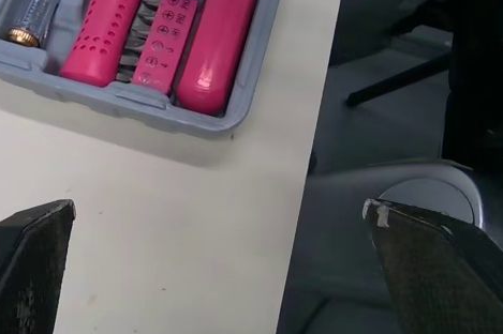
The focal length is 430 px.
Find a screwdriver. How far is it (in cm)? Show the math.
Location: (206, 82)
Opposite edges: (205, 5), (250, 20)
Span in the image = √((250 − 205)² + (20 − 5)²) = 47 px
True span ≈ 2.1 cm
Distance from the camera = focal length × true span ÷ span in the image = 430 × 2.1 ÷ 47 = 19.2 cm
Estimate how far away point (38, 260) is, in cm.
7.7
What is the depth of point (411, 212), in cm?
8.8
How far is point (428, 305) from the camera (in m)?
0.08
